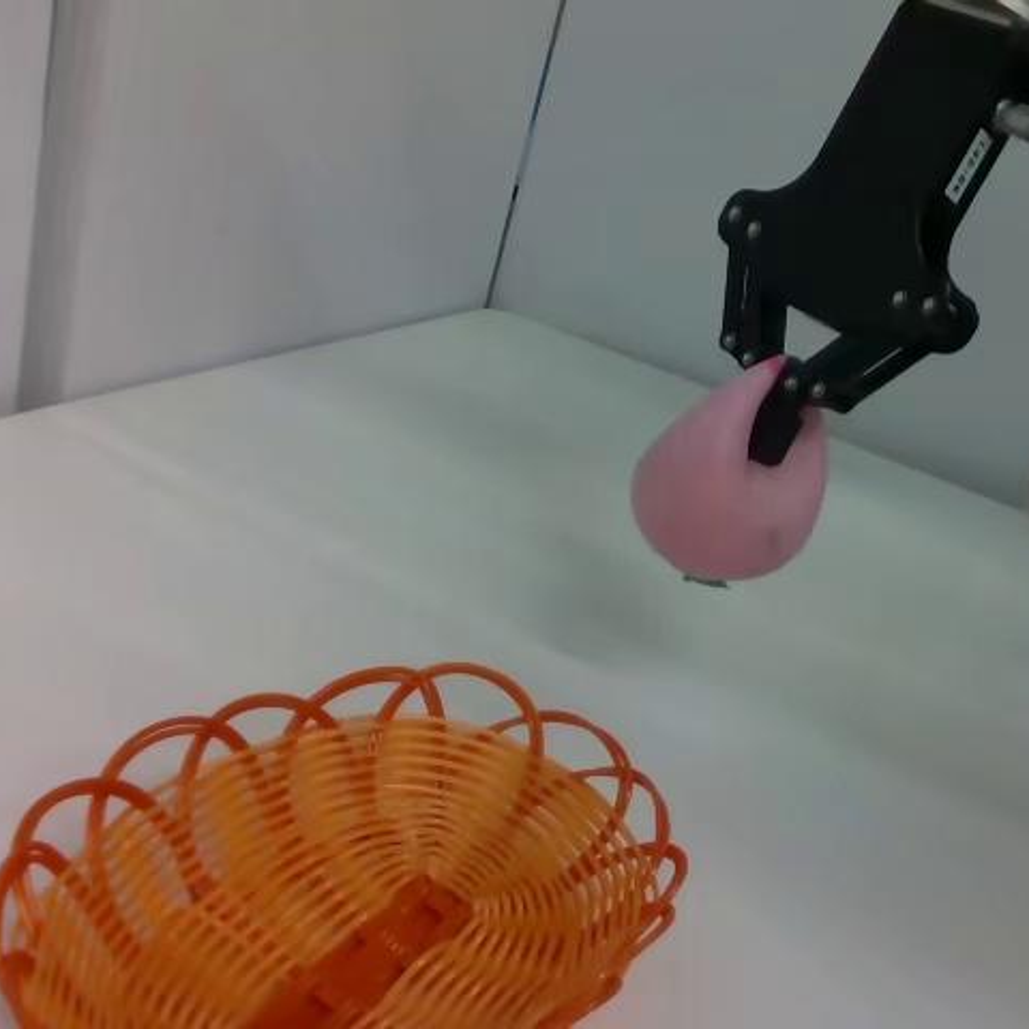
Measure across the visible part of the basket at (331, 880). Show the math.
True span ~ 15.9 cm
Edge pixels: (11, 846), (676, 846)
Apparent span = 676 - 11 = 665 px
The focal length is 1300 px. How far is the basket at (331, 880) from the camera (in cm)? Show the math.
Distance = focal length * true span / apparent span = 1300 * 15.9 / 665 = 31.1 cm
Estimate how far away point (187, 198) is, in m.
0.597
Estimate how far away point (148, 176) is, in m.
0.571
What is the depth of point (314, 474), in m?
0.580
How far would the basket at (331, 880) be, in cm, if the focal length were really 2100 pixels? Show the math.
Distance = focal length * true span / apparent span = 2100 * 15.9 / 665 = 50.2 cm
